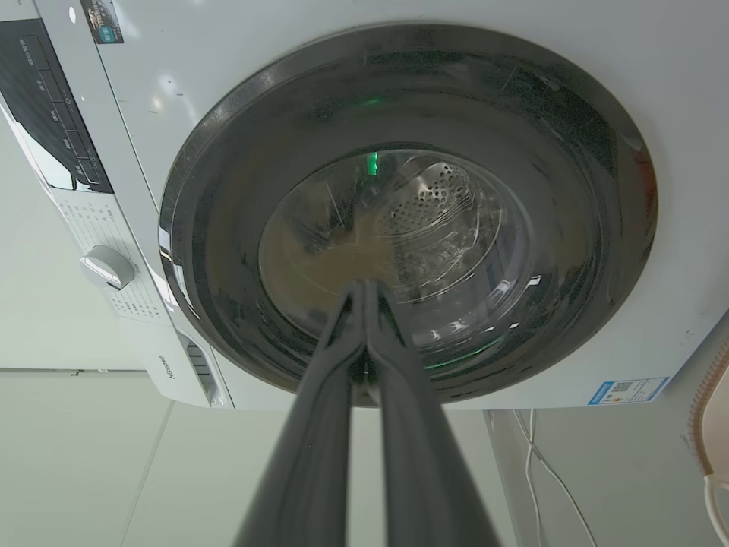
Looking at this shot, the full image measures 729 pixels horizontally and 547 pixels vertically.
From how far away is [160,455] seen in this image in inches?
44.23

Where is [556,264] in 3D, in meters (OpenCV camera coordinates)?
(0.207, -0.010, 0.408)

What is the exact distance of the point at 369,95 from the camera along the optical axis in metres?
0.27

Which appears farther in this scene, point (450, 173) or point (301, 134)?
point (450, 173)

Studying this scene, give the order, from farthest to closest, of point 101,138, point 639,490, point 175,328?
1. point 639,490
2. point 175,328
3. point 101,138

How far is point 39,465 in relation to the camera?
1080mm

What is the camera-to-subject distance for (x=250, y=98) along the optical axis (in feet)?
0.86

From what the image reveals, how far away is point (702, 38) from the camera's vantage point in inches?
11.52

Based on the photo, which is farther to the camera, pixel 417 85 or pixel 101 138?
pixel 101 138

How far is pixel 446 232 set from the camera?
45.4cm

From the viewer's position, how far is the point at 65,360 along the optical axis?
1.20m

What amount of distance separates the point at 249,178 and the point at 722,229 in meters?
0.51

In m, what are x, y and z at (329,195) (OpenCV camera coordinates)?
(-0.036, -0.082, 0.390)

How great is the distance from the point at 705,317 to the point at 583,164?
378mm

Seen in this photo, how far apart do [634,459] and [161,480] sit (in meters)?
1.20

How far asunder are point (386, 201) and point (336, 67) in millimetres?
182

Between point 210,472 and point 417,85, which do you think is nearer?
point 417,85

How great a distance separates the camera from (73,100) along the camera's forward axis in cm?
32.1

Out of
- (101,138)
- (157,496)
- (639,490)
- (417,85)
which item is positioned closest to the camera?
(417,85)

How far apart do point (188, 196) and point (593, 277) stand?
1.353ft

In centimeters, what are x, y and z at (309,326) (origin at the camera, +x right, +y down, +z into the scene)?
(-7.3, 6.9, 49.8)

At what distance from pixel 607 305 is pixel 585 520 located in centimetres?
79.8

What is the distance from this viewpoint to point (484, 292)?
0.49 metres
